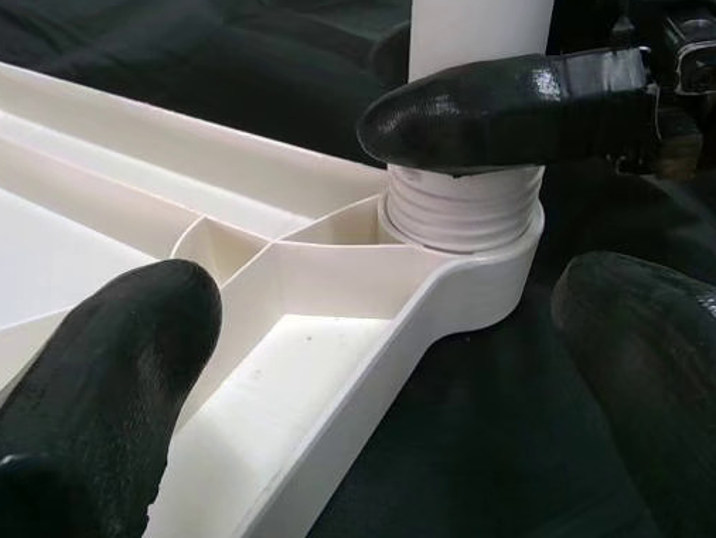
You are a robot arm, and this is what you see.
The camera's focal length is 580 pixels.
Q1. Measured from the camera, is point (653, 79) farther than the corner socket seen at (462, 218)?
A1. nope

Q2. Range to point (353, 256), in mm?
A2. 158 mm

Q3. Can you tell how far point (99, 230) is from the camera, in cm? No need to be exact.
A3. 21 cm

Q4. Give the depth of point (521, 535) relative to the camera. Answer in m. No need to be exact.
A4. 0.13 m

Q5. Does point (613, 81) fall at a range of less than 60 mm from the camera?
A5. nope

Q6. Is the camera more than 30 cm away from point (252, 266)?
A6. nope

